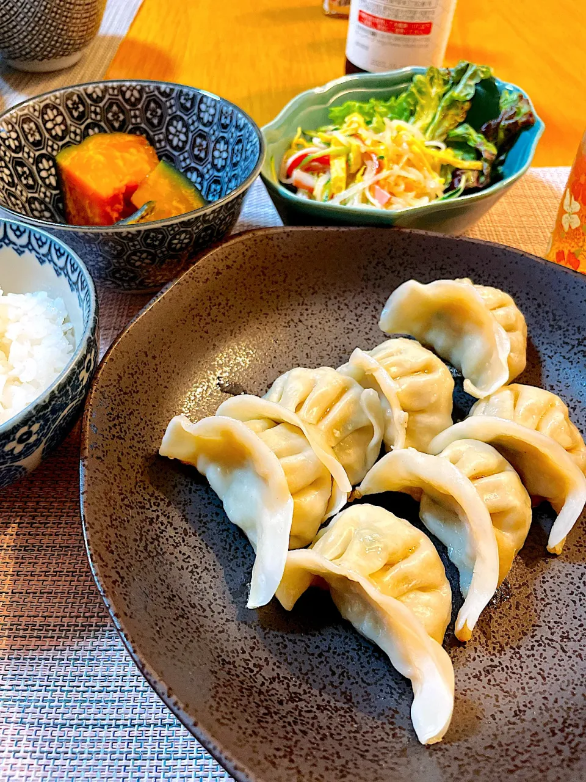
Edge to edge, how wide is the pleated dumpling wrapper at (387,600)?
1. 0.8 cm
2. 7.6 cm
3. 1.7 cm
4. 3.6 cm
2.
Edge to edge, how wide is the kabocha squash piece at (103,176)?
1. 4.1 cm
2. 5.9 cm
1.
I'd like the distance from the camera to the salad greens at (410,142).
1. 26.1 cm
2. 73.7 cm
3. 43.9 cm
4. 15.6 cm
3.
The salad greens at (410,142) length?
1. 30.1 cm
2. 13.4 cm
3. 20.1 cm
4. 45.1 cm
2.
What length does the green ceramic cup at (366,215) have?
1. 12.3 cm
2. 8.0 cm
3. 5.2 cm
1.
When you look at this picture and think about how far things are from the camera, which would you say is nearer, the pleated dumpling wrapper at (387,600) or the green ceramic cup at (366,215)?
1. the green ceramic cup
2. the pleated dumpling wrapper
2.
